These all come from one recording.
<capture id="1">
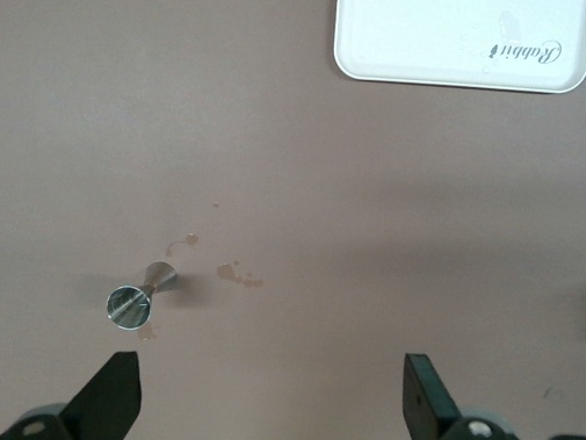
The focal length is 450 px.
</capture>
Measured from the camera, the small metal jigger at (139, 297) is 48 cm away.
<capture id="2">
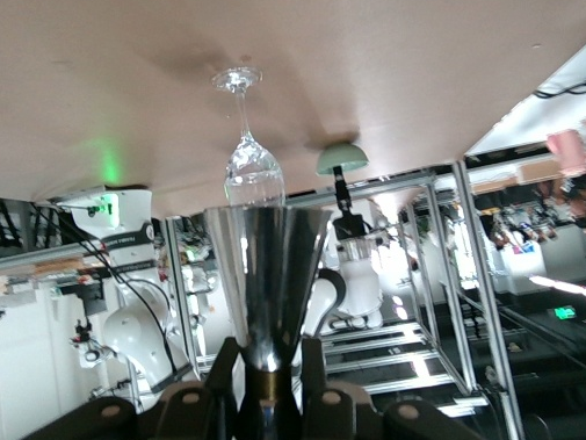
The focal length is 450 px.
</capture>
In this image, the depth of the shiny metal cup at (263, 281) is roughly 13 cm.
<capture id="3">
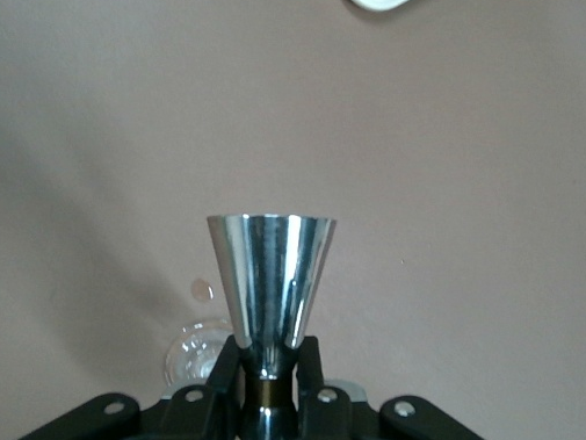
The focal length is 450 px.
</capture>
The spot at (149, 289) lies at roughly 33 cm from the camera.
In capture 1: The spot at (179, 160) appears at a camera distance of 56 cm.
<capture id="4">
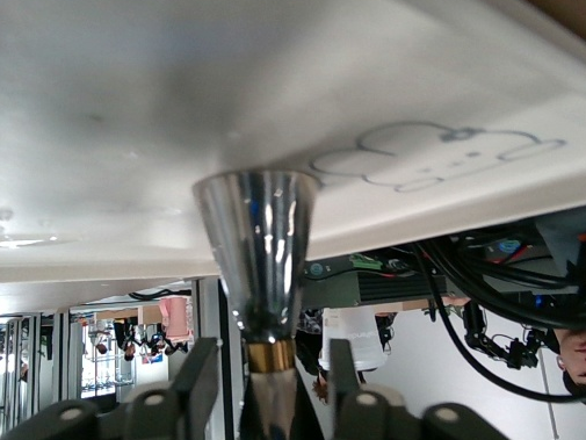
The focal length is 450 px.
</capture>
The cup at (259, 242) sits 13 cm from the camera.
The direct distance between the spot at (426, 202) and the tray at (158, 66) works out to 15 cm.
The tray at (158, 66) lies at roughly 7 cm from the camera.
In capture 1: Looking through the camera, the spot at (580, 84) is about 54 cm away.
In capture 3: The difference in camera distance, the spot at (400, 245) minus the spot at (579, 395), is -6 cm.
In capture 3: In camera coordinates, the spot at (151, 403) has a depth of 33 cm.
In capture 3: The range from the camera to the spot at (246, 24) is 34 cm.
